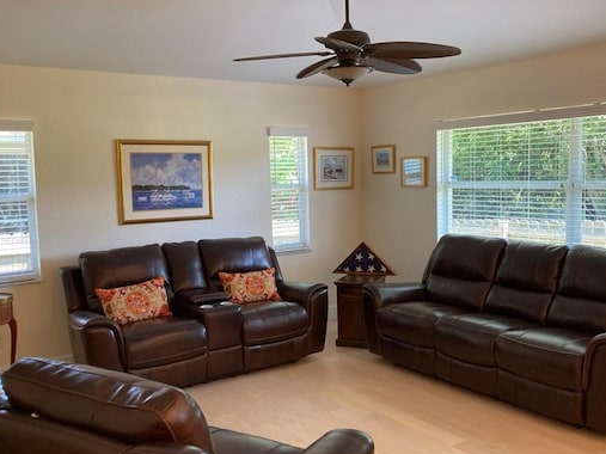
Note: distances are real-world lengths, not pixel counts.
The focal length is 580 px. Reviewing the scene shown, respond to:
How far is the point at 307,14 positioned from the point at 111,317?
97.4 inches

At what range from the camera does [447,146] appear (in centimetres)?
540

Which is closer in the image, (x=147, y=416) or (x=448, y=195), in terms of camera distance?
(x=147, y=416)

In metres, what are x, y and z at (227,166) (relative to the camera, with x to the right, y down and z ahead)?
(-0.70, -0.56, 5.39)

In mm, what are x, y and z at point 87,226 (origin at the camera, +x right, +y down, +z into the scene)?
(-1759, -5, 4718)

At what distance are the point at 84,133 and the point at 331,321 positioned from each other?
299cm

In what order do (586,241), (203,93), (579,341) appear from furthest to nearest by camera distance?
1. (203,93)
2. (586,241)
3. (579,341)

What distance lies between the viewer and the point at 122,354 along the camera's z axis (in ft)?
12.6

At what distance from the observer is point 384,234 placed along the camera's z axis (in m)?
6.08

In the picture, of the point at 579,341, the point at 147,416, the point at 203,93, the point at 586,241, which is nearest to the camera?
the point at 147,416

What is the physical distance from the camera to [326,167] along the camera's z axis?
238 inches

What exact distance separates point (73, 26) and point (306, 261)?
326 cm

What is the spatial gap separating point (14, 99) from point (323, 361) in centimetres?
313

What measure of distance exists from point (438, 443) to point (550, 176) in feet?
8.02

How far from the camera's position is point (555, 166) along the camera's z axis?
4575 millimetres

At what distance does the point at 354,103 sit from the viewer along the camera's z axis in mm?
6205

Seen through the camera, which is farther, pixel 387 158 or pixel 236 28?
pixel 387 158

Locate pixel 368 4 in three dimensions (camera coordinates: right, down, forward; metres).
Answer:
(0.38, -1.30, 3.39)

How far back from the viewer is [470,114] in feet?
16.8

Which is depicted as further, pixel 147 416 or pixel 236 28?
pixel 236 28

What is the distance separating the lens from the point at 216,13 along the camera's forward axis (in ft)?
11.4

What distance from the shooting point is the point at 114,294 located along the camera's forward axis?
421cm

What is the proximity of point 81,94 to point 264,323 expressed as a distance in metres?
2.34
